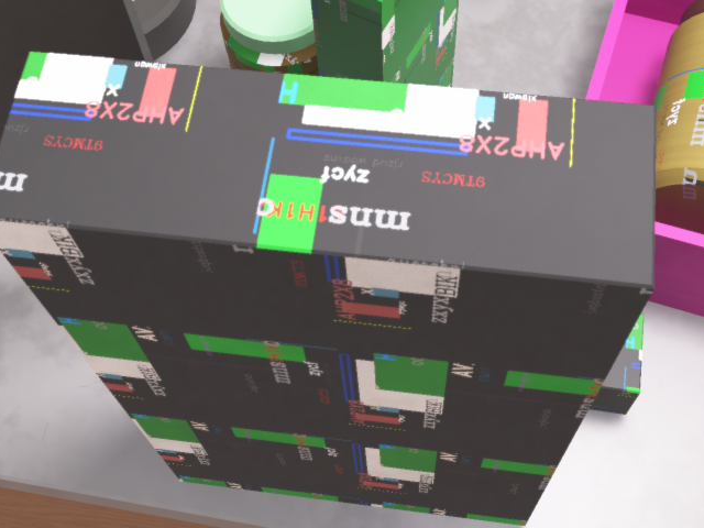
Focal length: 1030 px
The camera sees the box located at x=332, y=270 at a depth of 280 mm.
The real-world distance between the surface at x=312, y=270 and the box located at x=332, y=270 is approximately 6 mm.
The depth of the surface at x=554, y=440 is 392 mm.
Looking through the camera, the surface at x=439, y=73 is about 603 mm away.
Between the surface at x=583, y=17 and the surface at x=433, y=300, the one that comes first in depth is the surface at x=433, y=300.
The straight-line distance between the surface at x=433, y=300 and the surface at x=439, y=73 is 337 mm.
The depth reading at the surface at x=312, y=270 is 282 mm.
